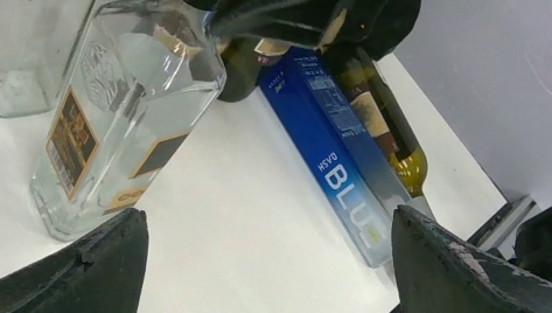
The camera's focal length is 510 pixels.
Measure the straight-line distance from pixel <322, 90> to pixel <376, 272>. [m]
0.212 m

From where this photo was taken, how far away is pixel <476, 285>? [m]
0.086 m

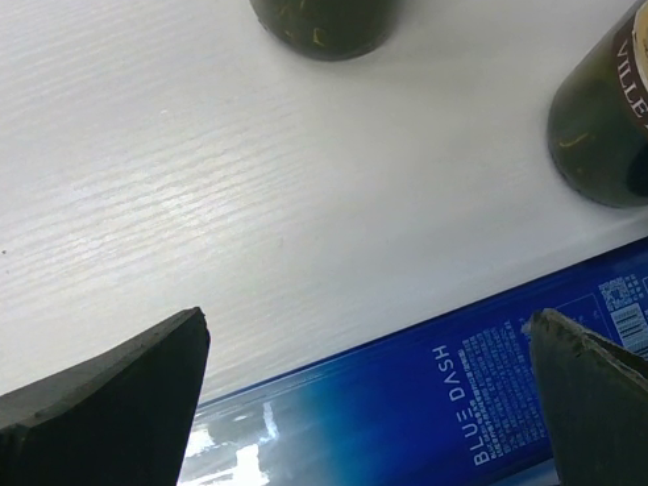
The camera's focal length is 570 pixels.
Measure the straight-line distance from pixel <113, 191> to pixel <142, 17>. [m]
0.086 m

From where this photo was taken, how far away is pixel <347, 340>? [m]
0.252 m

